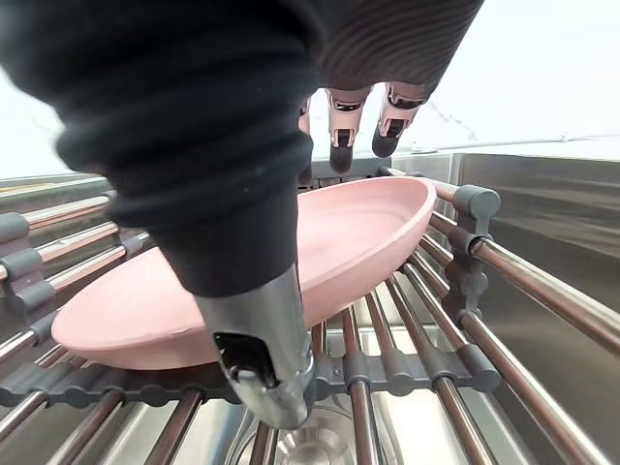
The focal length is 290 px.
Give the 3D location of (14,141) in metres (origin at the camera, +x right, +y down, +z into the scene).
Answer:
(-0.499, -0.178, 0.497)

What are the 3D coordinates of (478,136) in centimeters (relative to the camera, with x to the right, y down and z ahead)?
(26.8, -16.7, 45.1)

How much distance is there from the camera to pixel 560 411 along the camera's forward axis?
6.8 centimetres

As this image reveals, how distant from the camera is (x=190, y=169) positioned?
4.2cm

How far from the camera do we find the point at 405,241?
100 millimetres

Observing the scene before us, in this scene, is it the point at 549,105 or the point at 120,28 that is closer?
the point at 120,28

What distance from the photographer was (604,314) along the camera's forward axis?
0.210ft

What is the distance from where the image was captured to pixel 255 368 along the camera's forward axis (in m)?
0.063

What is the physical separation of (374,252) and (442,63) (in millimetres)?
52

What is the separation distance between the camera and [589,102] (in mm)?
428

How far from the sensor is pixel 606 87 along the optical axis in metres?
0.422

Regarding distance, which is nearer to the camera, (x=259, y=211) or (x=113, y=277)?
(x=259, y=211)

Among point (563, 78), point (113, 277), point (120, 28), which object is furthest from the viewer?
point (563, 78)

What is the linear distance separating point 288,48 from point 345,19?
17 millimetres

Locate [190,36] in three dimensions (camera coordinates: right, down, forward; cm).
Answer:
(-1.4, -2.6, 3.6)

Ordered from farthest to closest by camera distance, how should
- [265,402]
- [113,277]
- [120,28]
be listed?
[113,277]
[265,402]
[120,28]

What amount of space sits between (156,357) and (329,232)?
0.148 m

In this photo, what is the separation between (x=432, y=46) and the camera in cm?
5.9

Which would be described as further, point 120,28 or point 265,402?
point 265,402

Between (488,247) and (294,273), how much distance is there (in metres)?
0.098

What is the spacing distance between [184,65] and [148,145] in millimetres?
11

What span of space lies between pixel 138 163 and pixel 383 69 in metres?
0.055

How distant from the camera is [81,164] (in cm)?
4.3
